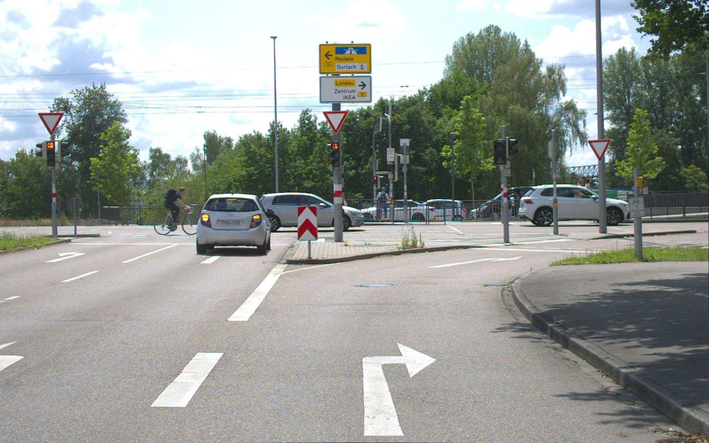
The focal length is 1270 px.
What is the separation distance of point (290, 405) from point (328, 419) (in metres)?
0.61

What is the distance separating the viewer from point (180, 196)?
44906 millimetres

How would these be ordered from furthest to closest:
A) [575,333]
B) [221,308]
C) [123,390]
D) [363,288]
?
[363,288] > [221,308] > [575,333] > [123,390]

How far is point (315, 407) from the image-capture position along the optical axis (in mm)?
8982

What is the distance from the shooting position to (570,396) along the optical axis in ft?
31.7

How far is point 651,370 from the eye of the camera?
33.3 ft

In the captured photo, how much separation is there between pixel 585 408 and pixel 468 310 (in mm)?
7220

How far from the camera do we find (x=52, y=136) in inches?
1605

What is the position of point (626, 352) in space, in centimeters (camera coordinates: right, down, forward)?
(245, 120, 1131)

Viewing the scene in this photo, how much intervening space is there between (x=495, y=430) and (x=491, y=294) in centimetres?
1062

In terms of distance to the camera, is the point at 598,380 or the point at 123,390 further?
the point at 598,380

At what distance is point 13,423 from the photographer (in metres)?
8.22

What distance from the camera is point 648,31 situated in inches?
841

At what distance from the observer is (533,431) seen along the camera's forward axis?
818cm

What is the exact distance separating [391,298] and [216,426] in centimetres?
1000

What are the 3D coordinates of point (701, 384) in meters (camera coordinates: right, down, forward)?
(2.56, 1.22, 9.24)

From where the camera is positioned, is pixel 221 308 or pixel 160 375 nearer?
pixel 160 375

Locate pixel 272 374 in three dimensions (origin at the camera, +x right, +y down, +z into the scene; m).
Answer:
(-0.66, 1.31, 10.57)

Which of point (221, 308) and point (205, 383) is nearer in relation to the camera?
point (205, 383)

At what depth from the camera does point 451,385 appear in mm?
10033

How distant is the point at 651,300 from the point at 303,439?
8943 mm

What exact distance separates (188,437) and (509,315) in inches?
336

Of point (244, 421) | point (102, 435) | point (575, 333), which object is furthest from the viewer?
point (575, 333)
